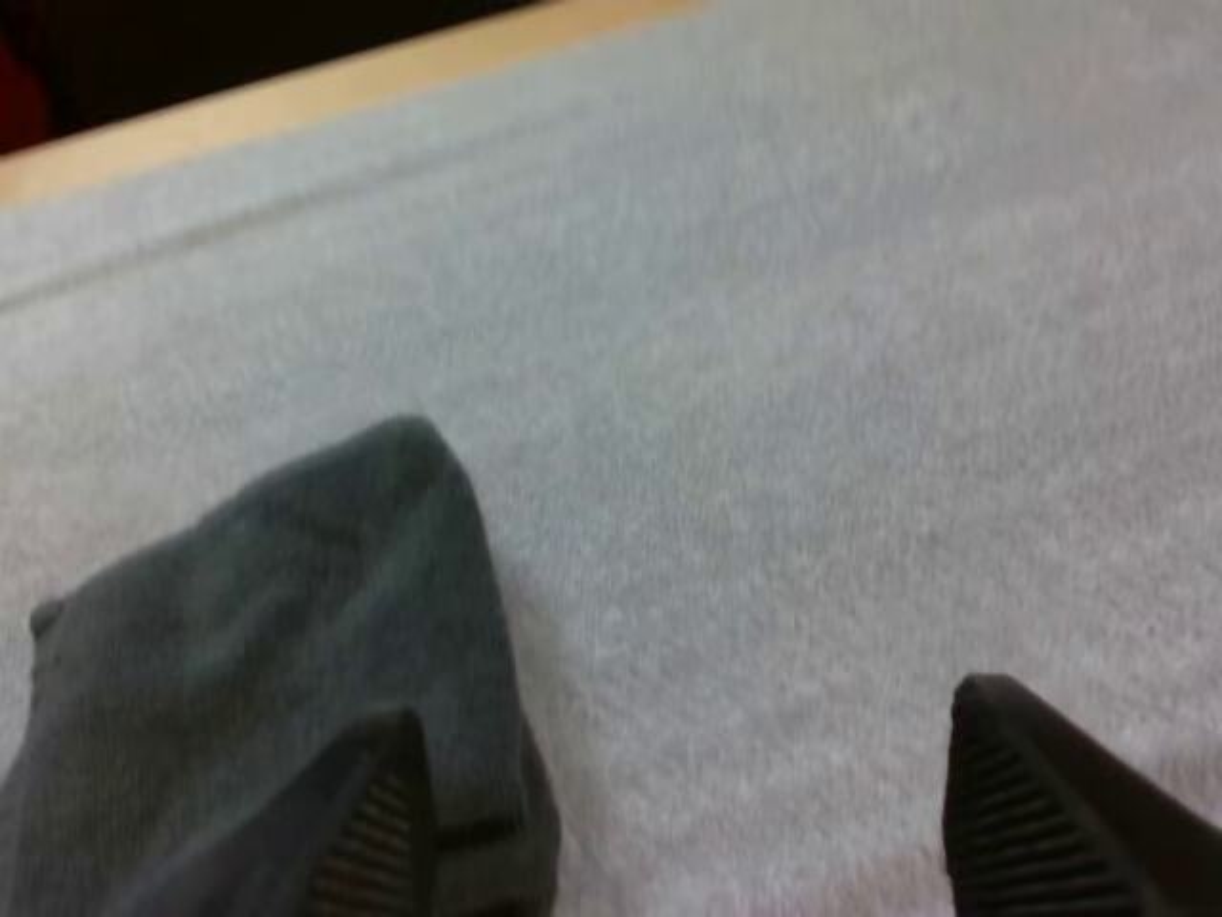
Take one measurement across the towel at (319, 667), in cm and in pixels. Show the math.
Physical size ≈ 13.1 cm
Opposite edges: (33, 670), (512, 666)
Size in pixels = √((512 - 33)² + (670 - 666)²) = 479 px
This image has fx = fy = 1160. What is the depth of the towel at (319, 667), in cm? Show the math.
Depth = focal length · physical size / size in pixels = 1160 · 13.1 / 479 = 31.7 cm
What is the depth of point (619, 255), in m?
0.472
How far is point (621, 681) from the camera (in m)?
0.335
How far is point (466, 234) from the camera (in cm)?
49.1
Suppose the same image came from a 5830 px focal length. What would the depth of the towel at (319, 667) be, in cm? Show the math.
Depth = focal length · physical size / size in pixels = 5830 · 13.1 / 479 = 159.4 cm
